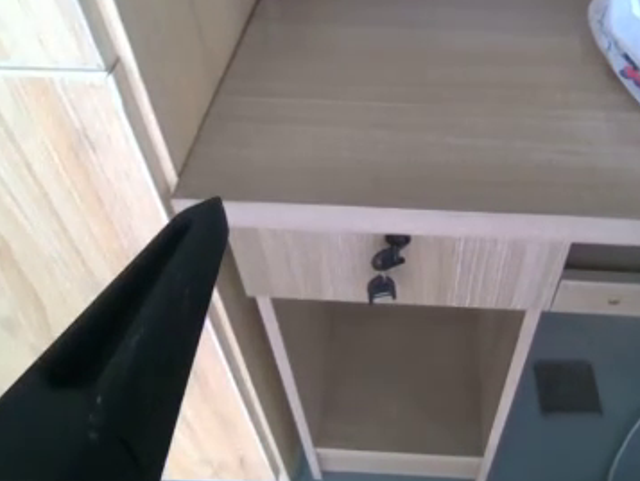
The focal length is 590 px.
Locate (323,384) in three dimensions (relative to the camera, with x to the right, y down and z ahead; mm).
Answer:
(8, 236, 960)

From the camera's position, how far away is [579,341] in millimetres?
1141

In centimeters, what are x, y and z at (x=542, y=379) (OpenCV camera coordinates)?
(43.3, 27.4, 110.1)

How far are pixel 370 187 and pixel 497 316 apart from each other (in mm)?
399

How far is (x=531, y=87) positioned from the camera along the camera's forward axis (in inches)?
21.32

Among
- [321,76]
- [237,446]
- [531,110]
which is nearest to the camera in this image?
[531,110]

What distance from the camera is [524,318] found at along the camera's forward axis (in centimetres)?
58.9

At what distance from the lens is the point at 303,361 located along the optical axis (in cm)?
80.8

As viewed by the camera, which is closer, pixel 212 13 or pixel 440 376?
pixel 212 13

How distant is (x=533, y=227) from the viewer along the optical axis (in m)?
0.446

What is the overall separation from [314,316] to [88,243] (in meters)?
0.395

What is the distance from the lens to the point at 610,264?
0.513m

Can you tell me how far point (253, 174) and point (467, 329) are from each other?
660 millimetres

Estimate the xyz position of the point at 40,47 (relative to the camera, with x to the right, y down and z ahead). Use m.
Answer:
(-0.175, -0.122, 0.396)

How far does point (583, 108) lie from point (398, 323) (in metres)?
0.608

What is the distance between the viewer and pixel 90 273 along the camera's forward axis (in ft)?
1.891

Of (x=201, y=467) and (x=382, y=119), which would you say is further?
(x=201, y=467)

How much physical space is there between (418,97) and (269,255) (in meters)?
0.200

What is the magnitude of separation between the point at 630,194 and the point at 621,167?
0.103 ft

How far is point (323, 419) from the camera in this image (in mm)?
960

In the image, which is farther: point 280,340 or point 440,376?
point 440,376

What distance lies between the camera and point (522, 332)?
606mm

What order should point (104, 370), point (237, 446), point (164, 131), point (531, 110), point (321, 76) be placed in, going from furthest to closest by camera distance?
1. point (237, 446)
2. point (321, 76)
3. point (531, 110)
4. point (164, 131)
5. point (104, 370)
